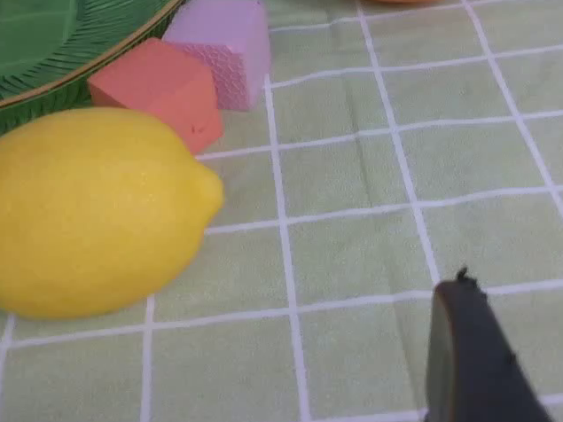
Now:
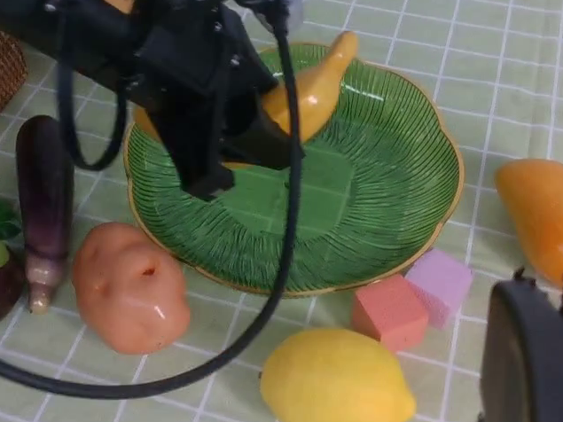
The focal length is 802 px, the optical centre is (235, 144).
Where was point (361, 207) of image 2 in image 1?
[95, 15]
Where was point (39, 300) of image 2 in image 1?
out of view
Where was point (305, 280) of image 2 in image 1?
[23, 118]
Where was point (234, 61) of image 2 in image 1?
moved
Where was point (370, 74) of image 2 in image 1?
out of view
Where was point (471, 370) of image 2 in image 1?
[306, 140]
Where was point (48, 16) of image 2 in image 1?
moved
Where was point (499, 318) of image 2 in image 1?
on the gripper
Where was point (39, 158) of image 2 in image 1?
out of view
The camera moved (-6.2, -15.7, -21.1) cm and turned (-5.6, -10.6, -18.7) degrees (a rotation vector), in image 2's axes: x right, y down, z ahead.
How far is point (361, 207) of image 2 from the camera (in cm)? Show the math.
Same point in image 1: (95, 15)
Lens distortion: small
Corrected for the turn = (95, 15) rotated by (5.6, 10.6, 18.7) degrees = (303, -79)
Shift in y = -79 − 207 = -286 px
Pixels from centre = -79 − 144 = -223 px
Depth = (focal length × move down − pixels from centre × move ahead) ÷ shift = (802 × (-15.7) − (-223) × (-21.1)) ÷ (-286) = (-12591.4 − 4705.3) ÷ (-286) = -17296.7 ÷ (-286) = 60.5 cm
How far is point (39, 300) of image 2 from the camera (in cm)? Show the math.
Same point in image 1: out of view, so can't triangulate
Depth by eye ≈ 54.9 cm
